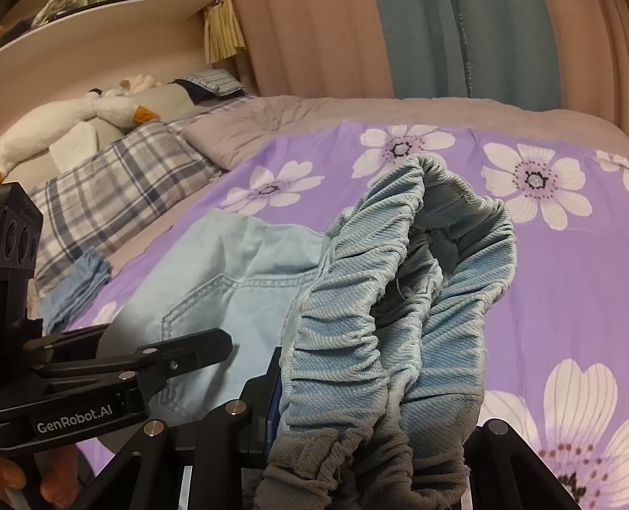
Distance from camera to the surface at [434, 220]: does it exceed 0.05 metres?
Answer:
yes
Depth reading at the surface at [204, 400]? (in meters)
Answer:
0.133 metres
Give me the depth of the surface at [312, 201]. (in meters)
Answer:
0.538 metres
